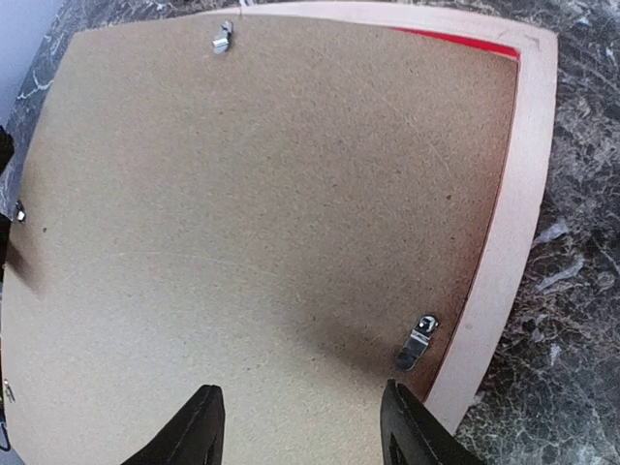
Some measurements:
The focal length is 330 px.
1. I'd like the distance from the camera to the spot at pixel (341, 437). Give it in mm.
114 mm
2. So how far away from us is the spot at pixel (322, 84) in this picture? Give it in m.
0.134 m
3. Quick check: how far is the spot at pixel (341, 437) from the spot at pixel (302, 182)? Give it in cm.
10.4 cm
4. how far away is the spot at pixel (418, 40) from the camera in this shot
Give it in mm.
121 mm
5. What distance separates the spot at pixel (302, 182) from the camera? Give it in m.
0.132 m
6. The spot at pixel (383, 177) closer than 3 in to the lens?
no
